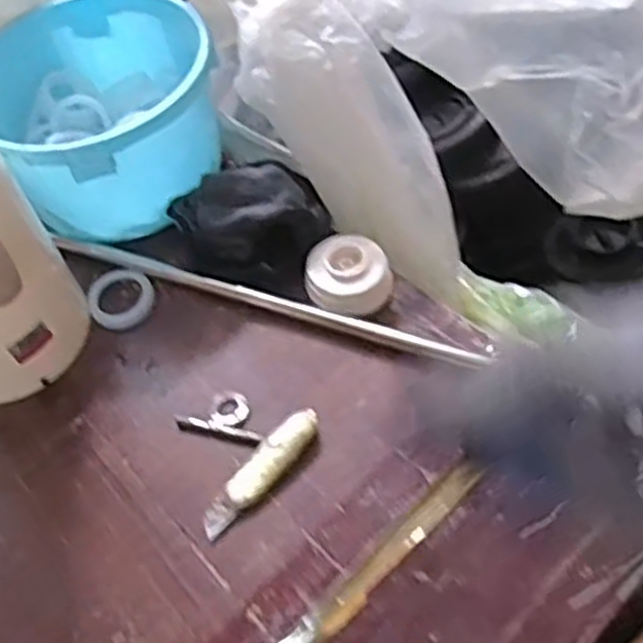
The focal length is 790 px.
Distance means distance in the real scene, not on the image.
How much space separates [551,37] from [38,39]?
1.535 ft

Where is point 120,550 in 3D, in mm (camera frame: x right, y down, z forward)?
(-139, 158, 541)

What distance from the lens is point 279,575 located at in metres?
0.525

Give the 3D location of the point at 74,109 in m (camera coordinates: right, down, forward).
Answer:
(-0.237, -0.203, 0.747)

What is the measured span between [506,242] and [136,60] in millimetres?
430

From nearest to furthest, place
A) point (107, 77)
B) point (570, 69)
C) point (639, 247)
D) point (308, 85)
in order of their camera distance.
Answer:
point (308, 85) < point (570, 69) < point (107, 77) < point (639, 247)

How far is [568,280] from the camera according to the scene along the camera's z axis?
86.9 centimetres

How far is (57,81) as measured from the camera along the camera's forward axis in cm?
75.4

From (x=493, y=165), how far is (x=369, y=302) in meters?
0.268

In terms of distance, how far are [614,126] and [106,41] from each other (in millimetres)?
474

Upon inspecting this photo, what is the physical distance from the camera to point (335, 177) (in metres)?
0.660

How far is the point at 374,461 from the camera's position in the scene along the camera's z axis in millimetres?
566

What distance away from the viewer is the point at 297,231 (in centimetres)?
67.5

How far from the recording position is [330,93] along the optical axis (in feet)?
2.060

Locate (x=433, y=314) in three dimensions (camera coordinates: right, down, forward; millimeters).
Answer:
(90, -5, 639)

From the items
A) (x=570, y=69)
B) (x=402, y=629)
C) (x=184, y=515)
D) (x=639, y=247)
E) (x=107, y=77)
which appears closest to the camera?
(x=402, y=629)

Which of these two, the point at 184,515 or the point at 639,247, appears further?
the point at 639,247

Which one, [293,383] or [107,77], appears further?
[107,77]

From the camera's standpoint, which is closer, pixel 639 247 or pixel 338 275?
pixel 338 275

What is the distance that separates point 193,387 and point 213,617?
0.178 meters

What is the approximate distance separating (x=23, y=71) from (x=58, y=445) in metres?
0.369

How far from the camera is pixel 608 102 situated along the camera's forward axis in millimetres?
677

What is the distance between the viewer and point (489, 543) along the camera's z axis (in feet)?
1.707
